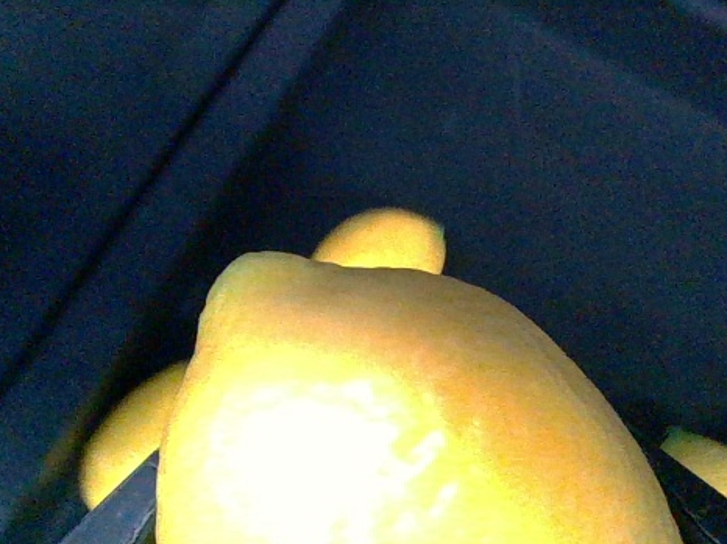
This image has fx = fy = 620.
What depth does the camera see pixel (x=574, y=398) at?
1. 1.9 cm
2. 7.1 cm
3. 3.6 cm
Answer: 2
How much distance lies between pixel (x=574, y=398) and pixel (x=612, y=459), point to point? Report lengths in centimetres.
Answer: 0.8 cm
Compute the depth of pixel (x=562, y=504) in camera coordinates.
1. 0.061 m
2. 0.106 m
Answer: 1
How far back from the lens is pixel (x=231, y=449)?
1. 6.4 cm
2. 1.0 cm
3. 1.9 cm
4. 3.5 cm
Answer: 1
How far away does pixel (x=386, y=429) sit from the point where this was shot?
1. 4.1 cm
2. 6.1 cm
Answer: 2
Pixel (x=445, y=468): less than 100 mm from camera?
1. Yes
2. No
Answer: 1
